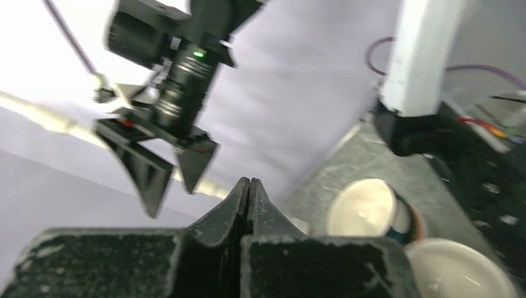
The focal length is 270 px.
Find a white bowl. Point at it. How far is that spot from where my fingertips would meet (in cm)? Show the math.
Where the fingertips would meet: at (251, 182), depth ≈ 14.9 cm
White bowl: at (368, 213), depth ≈ 36.4 cm
Forward = object depth - fingertip depth = 36.4 - 14.9 = 21.5 cm
Right of the fingertips ≈ 15.0 cm
Down from the fingertips ≈ 6.9 cm
Total distance = √(forward² + right² + down²) = √(21.5² + 15.0² + 6.9²) = 27.1 cm
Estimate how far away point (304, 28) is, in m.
0.58
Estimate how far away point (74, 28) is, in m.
0.57
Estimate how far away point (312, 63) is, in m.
0.62
